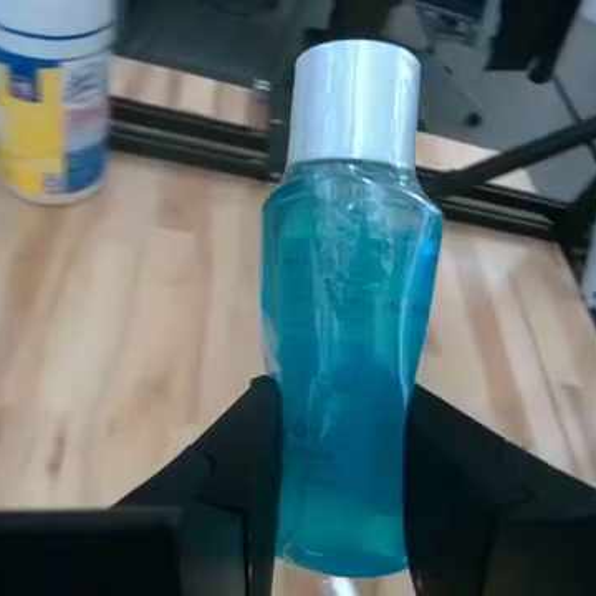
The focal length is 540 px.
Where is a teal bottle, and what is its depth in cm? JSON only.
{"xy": [348, 307], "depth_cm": 9.3}
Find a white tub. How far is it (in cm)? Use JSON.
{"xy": [45, 91], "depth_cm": 43.4}
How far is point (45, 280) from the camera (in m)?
0.484
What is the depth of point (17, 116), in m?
0.452
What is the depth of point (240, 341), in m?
0.502
